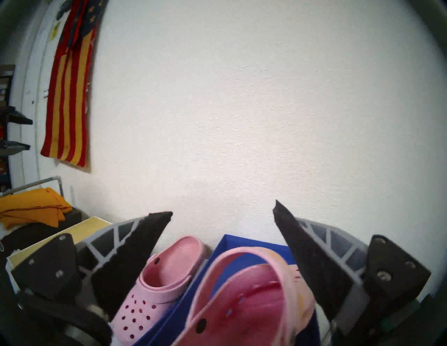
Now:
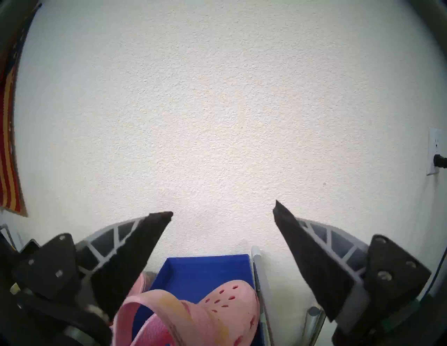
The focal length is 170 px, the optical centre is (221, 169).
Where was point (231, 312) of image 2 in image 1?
[301, 287]
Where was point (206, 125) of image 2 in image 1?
[291, 119]
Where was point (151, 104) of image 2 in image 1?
[243, 92]
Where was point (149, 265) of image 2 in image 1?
[204, 237]
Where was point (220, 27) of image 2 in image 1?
[318, 33]
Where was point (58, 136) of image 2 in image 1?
[145, 106]
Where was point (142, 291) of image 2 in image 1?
[199, 258]
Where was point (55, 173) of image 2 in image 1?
[134, 139]
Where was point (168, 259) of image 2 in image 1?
[224, 235]
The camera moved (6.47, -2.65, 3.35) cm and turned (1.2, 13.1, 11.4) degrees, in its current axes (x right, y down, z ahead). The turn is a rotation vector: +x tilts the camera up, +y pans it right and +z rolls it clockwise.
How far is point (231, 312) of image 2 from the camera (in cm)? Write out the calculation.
In image 1: (301, 287)
Lens distortion: too large to triangulate
Depth by eye ≈ 15.5 cm
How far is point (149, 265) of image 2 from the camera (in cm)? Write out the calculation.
In image 1: (204, 237)
Lens distortion: too large to triangulate
Depth by eye ≈ 36.1 cm
